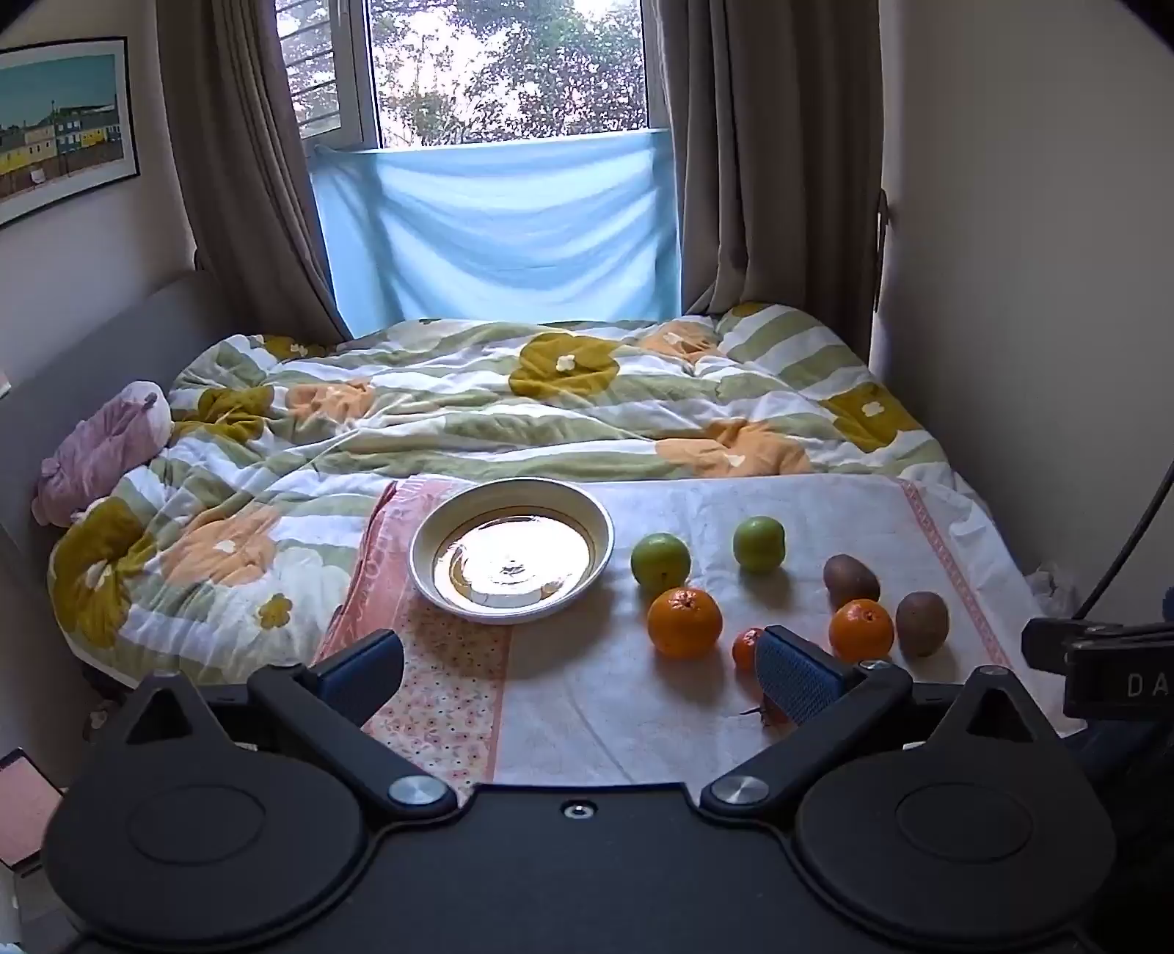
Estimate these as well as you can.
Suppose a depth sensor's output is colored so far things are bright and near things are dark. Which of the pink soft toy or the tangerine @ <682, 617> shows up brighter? the pink soft toy
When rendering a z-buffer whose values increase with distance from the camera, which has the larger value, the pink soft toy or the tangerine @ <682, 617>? the pink soft toy
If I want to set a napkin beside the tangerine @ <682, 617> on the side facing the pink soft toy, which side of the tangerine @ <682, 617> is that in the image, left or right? left
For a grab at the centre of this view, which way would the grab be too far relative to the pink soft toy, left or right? right
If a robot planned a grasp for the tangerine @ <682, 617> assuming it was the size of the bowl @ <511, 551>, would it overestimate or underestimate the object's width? overestimate
